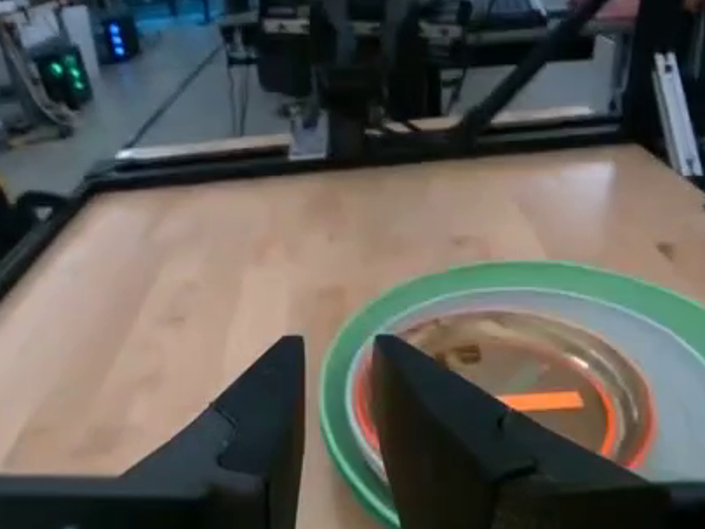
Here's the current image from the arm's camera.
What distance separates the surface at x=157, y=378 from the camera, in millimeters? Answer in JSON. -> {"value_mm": 439}
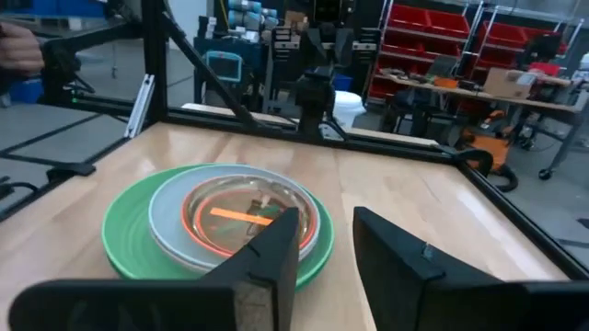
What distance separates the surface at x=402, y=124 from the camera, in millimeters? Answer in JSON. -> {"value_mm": 2998}
